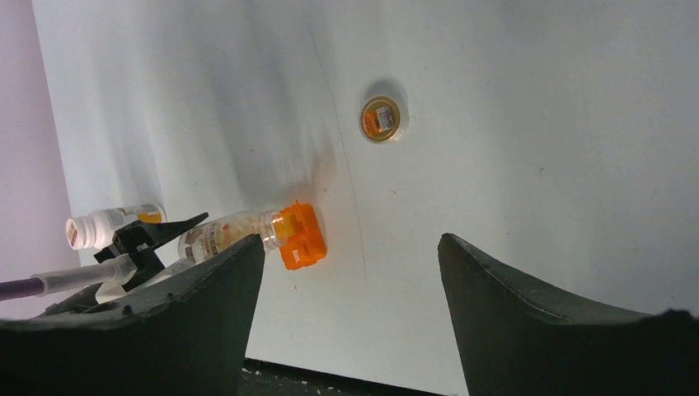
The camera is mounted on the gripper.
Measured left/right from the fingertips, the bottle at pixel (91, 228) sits 31.8 centimeters to the left.
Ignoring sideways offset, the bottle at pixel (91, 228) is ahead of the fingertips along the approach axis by 16.1 centimeters.
